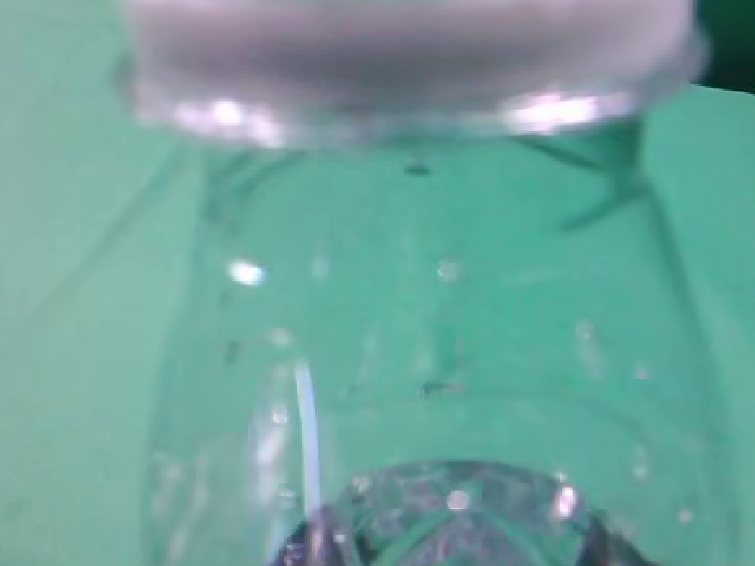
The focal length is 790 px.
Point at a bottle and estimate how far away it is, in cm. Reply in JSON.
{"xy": [479, 219], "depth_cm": 36.6}
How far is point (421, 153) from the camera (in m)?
0.400
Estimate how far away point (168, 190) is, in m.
0.378
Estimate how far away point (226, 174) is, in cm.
38.9
